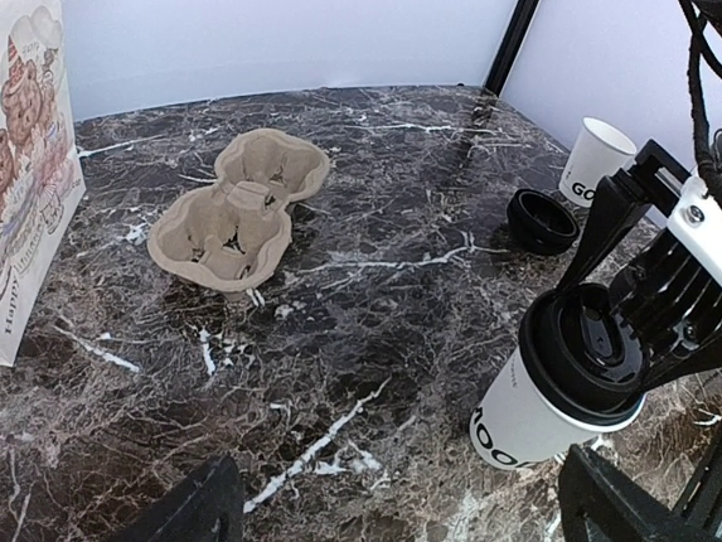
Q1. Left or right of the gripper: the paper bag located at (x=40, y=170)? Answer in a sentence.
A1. From the hand's current position, the paper bag located at (x=40, y=170) is to the left.

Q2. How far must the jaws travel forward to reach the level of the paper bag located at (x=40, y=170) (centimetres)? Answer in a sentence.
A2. The approach-axis offset between the TCP and the paper bag located at (x=40, y=170) is 20.1 cm.

